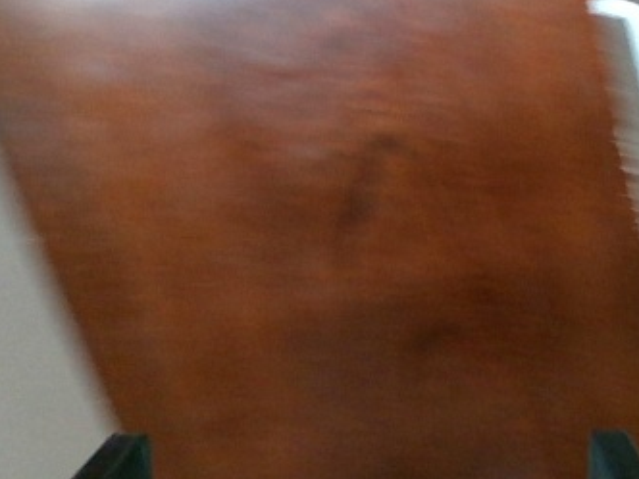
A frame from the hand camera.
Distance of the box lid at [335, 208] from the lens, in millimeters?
It's roughly 317 millimeters from the lens.
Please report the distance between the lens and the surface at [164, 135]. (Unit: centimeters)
31.4 centimeters or so.
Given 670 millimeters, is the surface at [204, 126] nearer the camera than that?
Yes.
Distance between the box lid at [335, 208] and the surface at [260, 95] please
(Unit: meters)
Approximately 0.056 meters.
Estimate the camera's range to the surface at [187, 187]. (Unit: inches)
The camera is 12.6 inches from the surface at [187, 187].
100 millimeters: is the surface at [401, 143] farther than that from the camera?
Yes.
